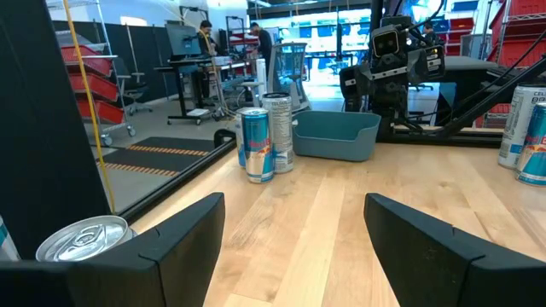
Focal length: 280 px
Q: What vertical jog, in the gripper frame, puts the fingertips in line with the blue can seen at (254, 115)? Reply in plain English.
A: The up/down move of the end effector in its own frame that lines it up with the blue can seen at (254, 115) is 5 cm down.
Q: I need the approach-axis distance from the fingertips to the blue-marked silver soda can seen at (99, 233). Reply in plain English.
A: Something like 8 cm.
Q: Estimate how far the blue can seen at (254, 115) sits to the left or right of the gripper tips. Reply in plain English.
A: My estimate is 5 cm left.
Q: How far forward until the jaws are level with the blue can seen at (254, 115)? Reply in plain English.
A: The blue can seen at (254, 115) is 42 cm ahead.
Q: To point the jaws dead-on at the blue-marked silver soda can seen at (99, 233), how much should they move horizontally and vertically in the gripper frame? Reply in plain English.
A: Jog 14 cm left and 7 cm down.
